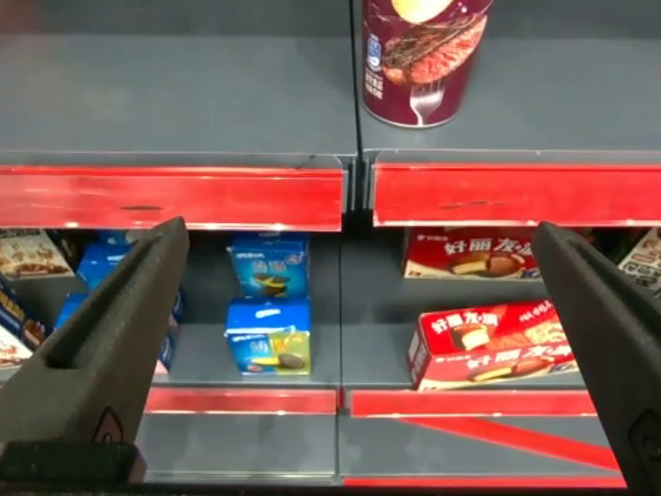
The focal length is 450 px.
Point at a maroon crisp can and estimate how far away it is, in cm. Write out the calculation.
Position in the image: (423, 55)
Opposite edges: (363, 62), (470, 64)
Apparent size = sqrt((470 - 363)^2 + (64 - 62)^2) = 107 px
True size ≈ 6.3 cm
Depth = focal length * true size / apparent size = 450 * 6.3 / 107 = 26.5 cm
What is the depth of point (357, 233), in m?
0.748
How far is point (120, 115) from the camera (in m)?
0.301
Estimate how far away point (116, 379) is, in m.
0.081
